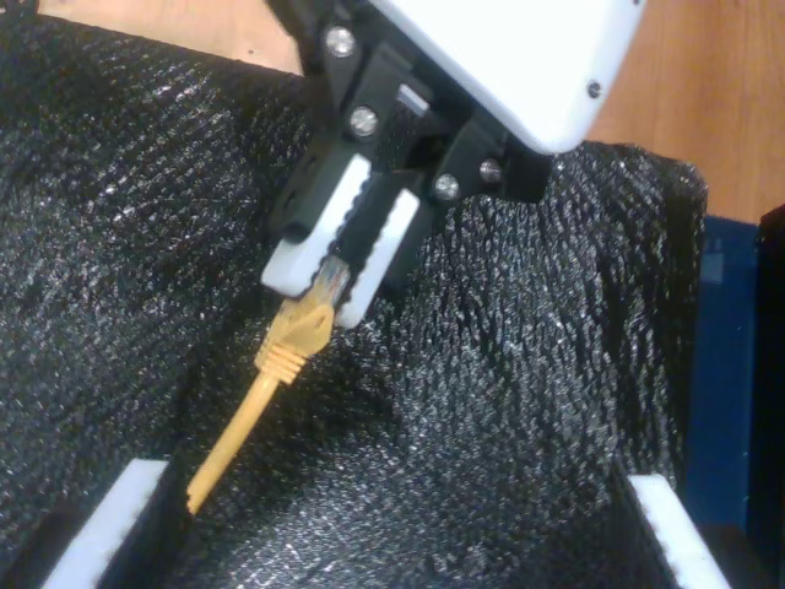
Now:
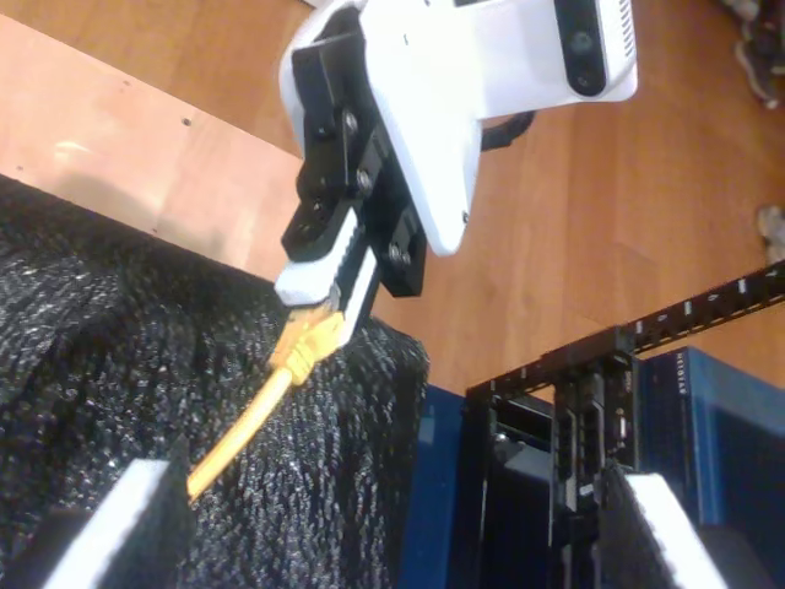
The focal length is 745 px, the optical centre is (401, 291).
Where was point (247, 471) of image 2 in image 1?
[503, 325]
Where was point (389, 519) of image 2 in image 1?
[671, 367]
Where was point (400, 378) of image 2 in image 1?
[670, 211]
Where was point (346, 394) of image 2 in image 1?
[605, 235]
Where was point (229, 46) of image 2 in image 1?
out of view
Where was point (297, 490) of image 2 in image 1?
[559, 341]
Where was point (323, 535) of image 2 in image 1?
[594, 387]
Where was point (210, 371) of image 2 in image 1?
[451, 226]
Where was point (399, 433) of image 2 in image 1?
[674, 273]
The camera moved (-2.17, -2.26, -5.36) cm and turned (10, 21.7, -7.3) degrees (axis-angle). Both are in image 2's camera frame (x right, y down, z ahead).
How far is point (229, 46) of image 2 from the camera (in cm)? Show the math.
In image 1: out of view, so can't triangulate
Depth by eye ≈ 200.7 cm
